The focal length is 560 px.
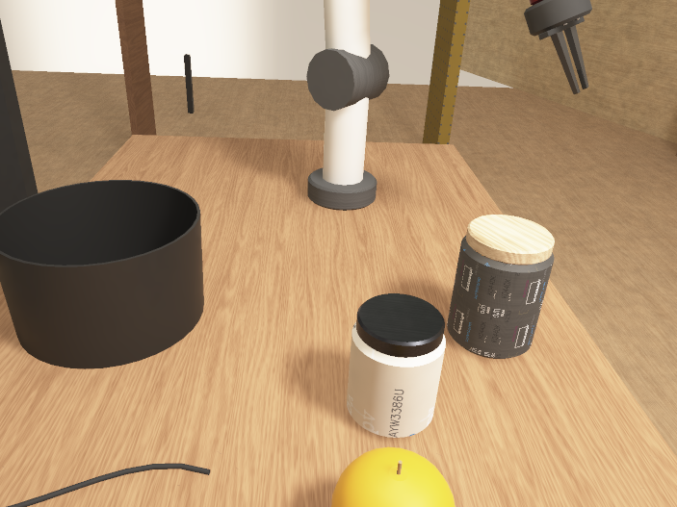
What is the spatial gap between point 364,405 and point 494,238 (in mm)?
202

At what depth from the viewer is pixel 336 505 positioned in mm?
361

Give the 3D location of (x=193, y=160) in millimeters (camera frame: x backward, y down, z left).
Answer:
(-1040, -175, 273)

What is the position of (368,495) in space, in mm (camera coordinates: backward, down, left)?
(-347, 148, -18)

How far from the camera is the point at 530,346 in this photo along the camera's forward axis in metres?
0.588

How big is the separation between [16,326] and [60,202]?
154 mm

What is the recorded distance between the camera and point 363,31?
2.553ft

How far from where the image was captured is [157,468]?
0.435 meters

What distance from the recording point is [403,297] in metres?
0.483

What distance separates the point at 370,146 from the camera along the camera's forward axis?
45.66 inches

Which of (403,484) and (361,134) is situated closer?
(403,484)

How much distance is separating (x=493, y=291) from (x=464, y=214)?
368 mm

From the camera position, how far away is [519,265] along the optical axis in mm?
524

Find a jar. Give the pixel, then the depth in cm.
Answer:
(395, 365), 43.6 cm

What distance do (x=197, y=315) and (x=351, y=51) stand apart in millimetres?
430

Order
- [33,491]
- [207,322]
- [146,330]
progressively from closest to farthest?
[33,491]
[146,330]
[207,322]

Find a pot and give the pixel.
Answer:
[100, 295]

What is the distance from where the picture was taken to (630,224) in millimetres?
2464

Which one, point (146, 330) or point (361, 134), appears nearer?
point (146, 330)
